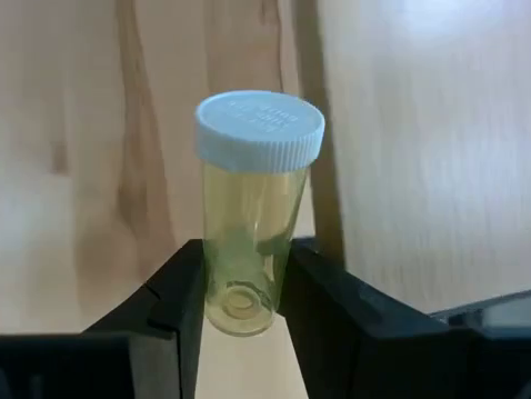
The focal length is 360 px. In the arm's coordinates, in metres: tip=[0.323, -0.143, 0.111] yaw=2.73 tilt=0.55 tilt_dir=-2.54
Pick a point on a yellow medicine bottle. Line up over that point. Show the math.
Yellow medicine bottle: at (253, 216)
Where the gripper would land: (173, 243)
Error right in the picture: about -0.012 m (measured parallel to the ground, though from here the point appears right of the landing spot)
Error up in the picture: about 0.011 m
Picture right, in the arm's axes = (cos(yaw), sin(yaw)) = (cos(2.73), sin(2.73)) = (-0.916, 0.400)
Picture up, in the arm's axes = (-sin(yaw), cos(yaw)) = (-0.400, -0.916)
Move = error right * picture right + error up * picture up = -0.012 * (-0.916, 0.400) + 0.011 * (-0.400, -0.916) = (0.007, -0.015) m
New position = tip + move = (0.323, -0.143) + (0.007, -0.015) = (0.330, -0.158) m
Distance to move = sqrt(0.007^2 + (-0.015)^2) = 0.017 m
Already lined up (within 0.02 m)? 0.017 < 0.02, so yes
